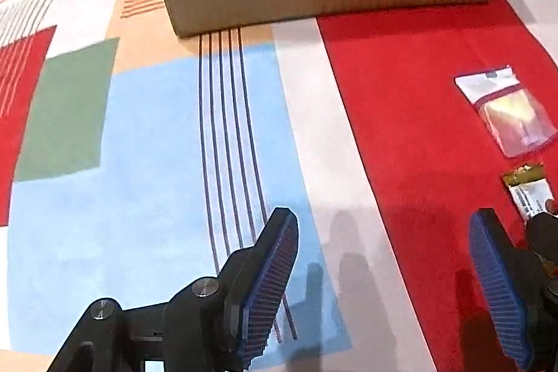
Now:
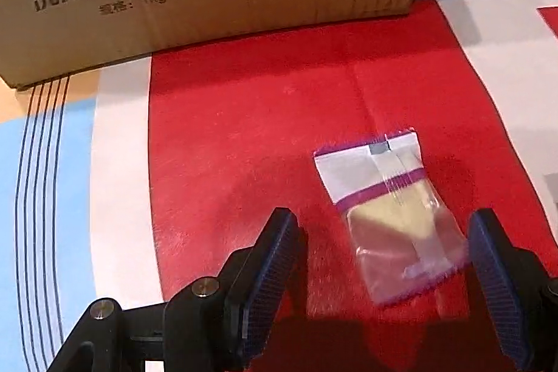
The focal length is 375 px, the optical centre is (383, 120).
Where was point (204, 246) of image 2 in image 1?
[392, 130]
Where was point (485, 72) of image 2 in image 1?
[543, 40]
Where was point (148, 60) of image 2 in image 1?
[313, 20]
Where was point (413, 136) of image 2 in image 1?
[509, 70]
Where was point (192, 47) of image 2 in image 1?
[348, 14]
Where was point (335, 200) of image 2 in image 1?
[473, 101]
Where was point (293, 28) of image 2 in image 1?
[417, 7]
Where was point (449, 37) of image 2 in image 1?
[516, 18]
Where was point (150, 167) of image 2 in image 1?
[339, 85]
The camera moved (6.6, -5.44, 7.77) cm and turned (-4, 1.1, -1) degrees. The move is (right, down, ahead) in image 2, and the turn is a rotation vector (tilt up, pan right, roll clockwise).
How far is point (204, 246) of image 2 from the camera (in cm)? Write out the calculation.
Same point in image 1: (392, 130)
Lens distortion: too large to triangulate
Depth by eye ≈ 12.0 cm
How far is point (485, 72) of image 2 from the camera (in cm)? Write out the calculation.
Same point in image 1: (543, 40)
Lens distortion: too large to triangulate
Depth by eye ≈ 18.5 cm
